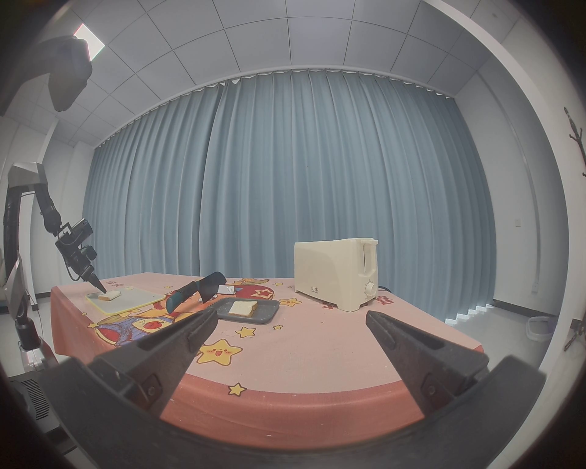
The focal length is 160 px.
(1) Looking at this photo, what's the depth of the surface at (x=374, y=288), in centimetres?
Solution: 34.1
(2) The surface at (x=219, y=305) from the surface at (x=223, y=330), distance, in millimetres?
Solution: 119
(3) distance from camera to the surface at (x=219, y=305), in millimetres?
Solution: 355
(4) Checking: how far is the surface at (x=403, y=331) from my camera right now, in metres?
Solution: 0.066
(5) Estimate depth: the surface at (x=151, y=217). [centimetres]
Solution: 127.7
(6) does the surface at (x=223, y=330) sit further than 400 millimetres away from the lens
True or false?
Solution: False.
